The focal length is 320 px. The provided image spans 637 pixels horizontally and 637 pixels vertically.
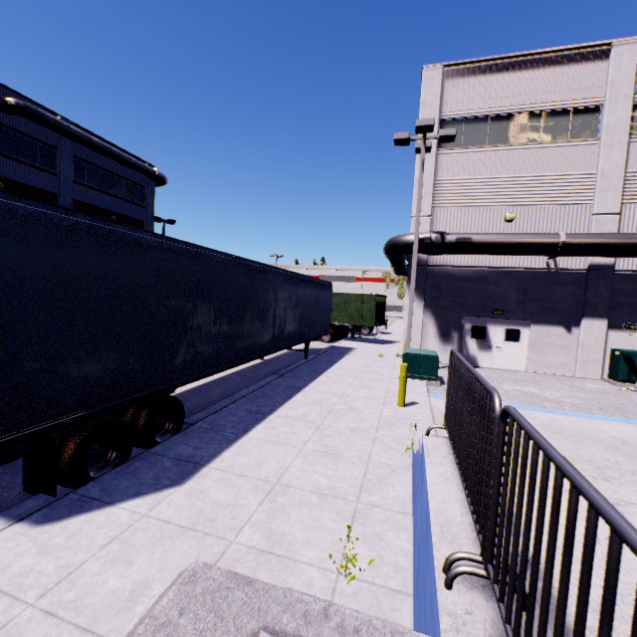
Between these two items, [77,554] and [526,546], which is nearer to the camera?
[526,546]

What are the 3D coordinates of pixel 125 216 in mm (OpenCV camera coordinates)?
(-17536, -9289, 29000)

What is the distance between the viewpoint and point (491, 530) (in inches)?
61.3

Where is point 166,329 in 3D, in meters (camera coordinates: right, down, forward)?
(-2.79, 0.21, 5.86)

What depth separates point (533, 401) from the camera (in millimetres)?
10633

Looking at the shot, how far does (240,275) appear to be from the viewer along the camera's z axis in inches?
324

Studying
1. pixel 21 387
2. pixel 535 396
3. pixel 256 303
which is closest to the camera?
pixel 21 387

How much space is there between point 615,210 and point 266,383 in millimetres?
17034

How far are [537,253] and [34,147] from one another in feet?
104

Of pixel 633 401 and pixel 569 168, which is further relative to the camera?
pixel 569 168

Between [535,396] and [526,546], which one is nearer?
[526,546]

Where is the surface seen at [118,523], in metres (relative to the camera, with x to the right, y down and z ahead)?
(-2.41, 2.47, 3.85)

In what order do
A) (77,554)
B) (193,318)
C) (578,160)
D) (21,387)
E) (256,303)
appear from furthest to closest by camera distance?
(578,160) → (256,303) → (193,318) → (21,387) → (77,554)

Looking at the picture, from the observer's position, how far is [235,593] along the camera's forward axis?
3.51 feet

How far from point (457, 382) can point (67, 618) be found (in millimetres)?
3927

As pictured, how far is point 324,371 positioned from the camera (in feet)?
41.2

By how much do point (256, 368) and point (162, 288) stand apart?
27.1 feet

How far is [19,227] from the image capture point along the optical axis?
3.57 meters

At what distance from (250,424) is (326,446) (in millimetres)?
1865

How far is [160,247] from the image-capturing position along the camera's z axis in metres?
5.56

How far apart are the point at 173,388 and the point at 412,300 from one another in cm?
1030

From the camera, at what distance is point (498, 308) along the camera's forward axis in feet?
52.4

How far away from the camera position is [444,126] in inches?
646
